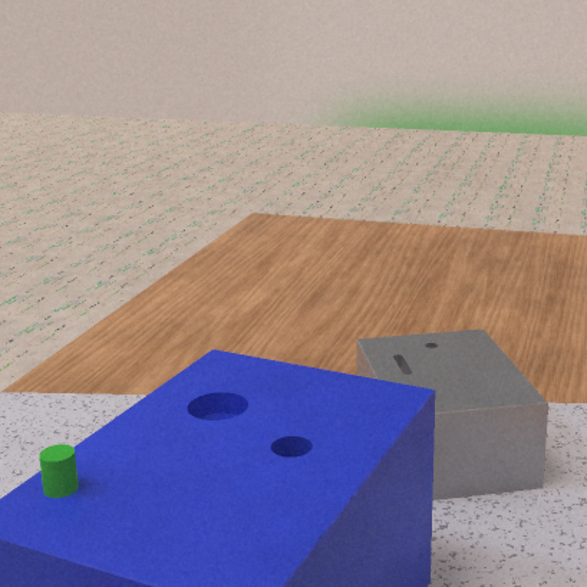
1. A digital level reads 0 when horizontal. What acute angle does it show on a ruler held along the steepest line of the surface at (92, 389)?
2 degrees
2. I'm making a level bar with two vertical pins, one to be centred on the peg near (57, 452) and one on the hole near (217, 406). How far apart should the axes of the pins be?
6.1cm
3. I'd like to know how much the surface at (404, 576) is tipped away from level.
90 degrees
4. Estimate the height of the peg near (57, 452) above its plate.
1.1cm
